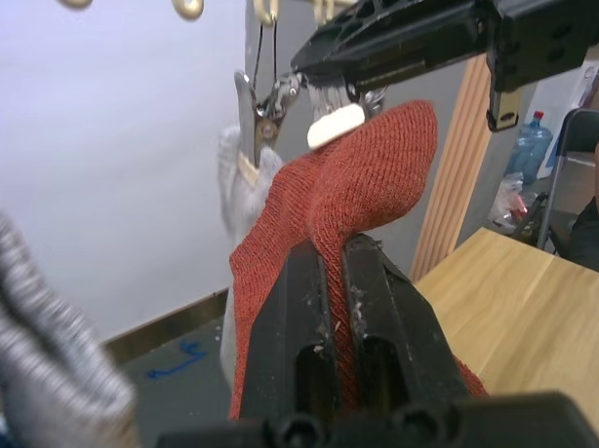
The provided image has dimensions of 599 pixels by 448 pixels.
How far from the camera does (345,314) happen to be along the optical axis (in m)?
0.075

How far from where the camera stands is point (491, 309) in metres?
0.397

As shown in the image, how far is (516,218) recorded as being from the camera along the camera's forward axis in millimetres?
1261

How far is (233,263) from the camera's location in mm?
145

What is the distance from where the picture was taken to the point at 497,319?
384 millimetres

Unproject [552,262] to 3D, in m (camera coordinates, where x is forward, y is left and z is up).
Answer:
(0.496, -0.330, -0.050)

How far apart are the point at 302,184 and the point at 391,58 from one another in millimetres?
52

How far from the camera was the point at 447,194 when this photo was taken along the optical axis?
1.416 ft

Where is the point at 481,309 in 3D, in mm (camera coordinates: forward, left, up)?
(395, -188, -88)

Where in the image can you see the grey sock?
(51, 335)

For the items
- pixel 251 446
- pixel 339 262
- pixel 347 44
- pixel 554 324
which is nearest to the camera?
pixel 251 446

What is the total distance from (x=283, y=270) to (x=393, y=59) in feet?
0.281

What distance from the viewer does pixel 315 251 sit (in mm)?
89

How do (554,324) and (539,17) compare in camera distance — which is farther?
(554,324)

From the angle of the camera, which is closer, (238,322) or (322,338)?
(322,338)

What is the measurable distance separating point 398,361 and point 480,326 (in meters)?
0.360

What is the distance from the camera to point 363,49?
0.408 feet

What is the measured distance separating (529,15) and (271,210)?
9.6cm
